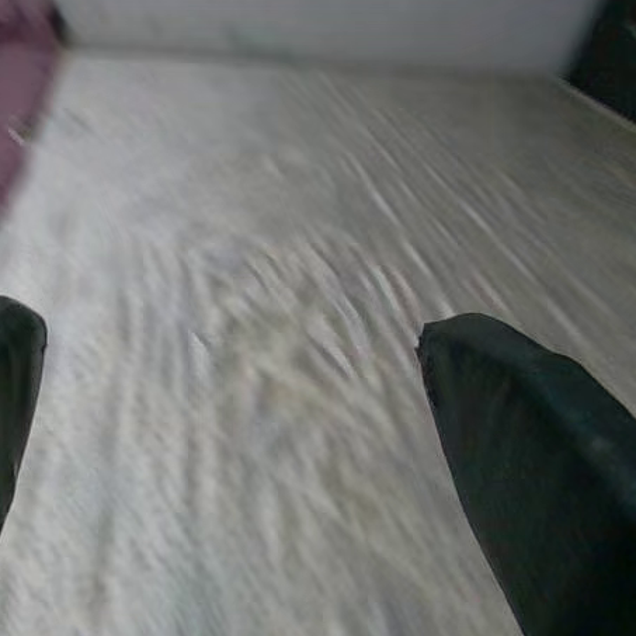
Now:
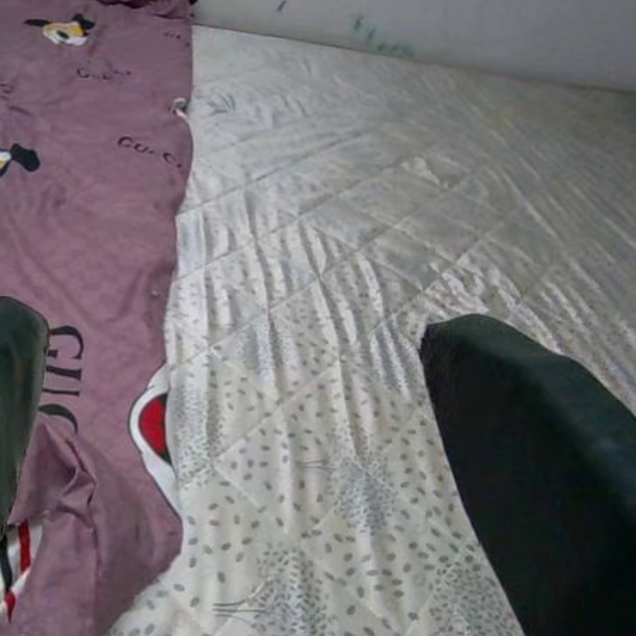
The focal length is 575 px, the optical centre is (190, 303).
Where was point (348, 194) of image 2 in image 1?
[180, 198]
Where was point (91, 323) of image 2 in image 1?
out of view
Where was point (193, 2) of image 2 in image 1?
[59, 31]
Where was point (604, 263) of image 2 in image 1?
[442, 243]
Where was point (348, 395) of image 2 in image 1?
[112, 400]
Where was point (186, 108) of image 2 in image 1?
[27, 130]
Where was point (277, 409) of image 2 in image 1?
hidden
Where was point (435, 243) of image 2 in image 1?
[259, 237]
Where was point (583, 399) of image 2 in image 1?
on the gripper
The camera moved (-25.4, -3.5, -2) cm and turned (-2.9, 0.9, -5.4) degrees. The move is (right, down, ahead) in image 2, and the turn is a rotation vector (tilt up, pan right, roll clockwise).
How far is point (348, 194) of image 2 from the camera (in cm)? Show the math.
Match in image 1: (180, 198)
Lens distortion: small
Without the rotation = (180, 198) rotated by (2.9, -0.9, 5.4) degrees = (182, 167)
Disparity in x = 182 - 348 = -166 px
Pixels from centre = 182 - 190 = -8 px
Depth = (focal length * move right - pixels from centre * move ahead) / disparity = (575 * (-25.4) - (-8) * (-2)) / (-166) = (-14605 - 16) / (-166) = -14621 / (-166) = 88.1 cm
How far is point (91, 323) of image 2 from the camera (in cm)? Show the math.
Match in image 1: out of view, so can't triangulate
Depth ~ 55.8 cm
